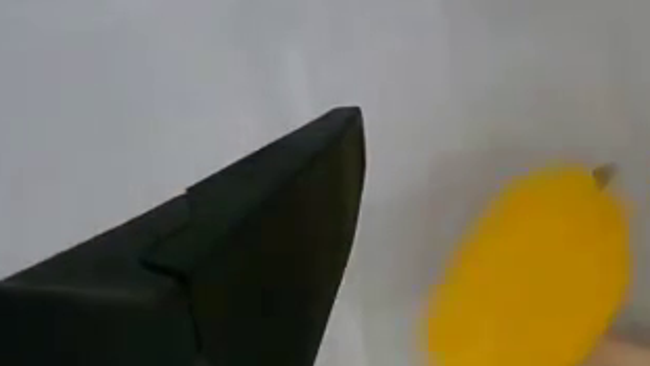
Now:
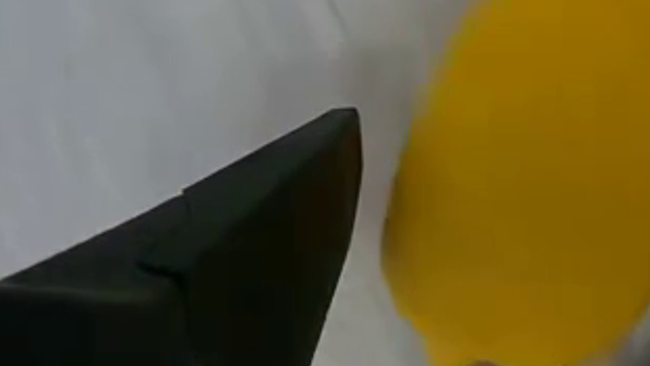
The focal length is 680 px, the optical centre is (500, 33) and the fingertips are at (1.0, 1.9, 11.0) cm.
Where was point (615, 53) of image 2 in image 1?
[574, 245]
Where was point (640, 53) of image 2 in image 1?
[588, 248]
